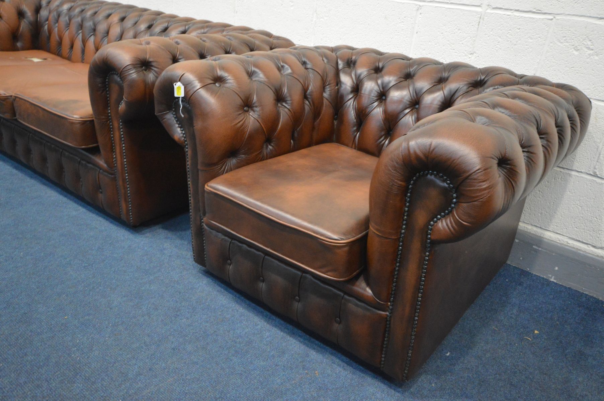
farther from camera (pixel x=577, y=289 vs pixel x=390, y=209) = Pixel x=577, y=289
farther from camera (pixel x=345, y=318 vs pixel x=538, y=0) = Pixel x=538, y=0
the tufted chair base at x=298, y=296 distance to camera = 1.79 m
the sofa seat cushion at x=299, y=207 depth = 1.71 m
